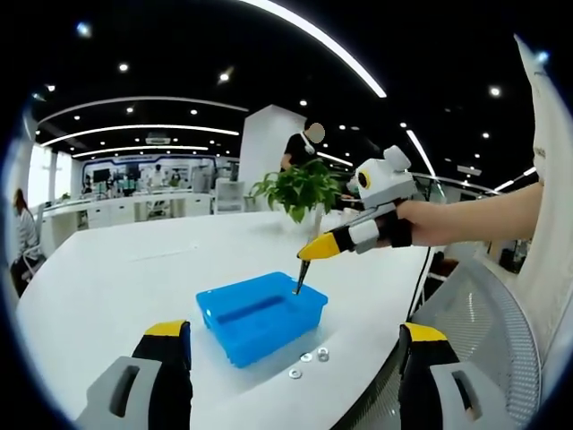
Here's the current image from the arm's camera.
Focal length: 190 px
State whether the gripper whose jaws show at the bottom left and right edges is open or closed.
Open
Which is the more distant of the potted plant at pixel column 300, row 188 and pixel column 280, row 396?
the potted plant at pixel column 300, row 188
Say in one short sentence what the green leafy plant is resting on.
The plant is on the white table.
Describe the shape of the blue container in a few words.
Rectangular with an open top
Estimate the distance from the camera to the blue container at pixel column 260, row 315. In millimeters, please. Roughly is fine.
292 mm
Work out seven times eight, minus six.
Fifty
